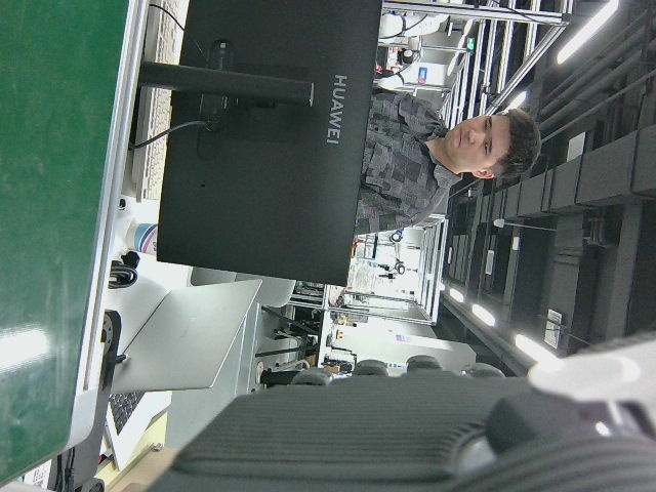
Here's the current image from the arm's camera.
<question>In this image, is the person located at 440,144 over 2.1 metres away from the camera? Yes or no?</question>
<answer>No.</answer>
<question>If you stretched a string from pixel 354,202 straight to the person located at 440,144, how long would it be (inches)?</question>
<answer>About 23.7 inches.</answer>
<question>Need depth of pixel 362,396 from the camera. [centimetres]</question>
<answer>About 11.0 centimetres.</answer>
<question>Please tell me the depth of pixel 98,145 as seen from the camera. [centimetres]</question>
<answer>About 29.6 centimetres.</answer>
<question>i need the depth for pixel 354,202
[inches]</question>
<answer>About 30.4 inches.</answer>
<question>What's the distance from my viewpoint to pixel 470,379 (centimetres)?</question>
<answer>About 12.0 centimetres.</answer>
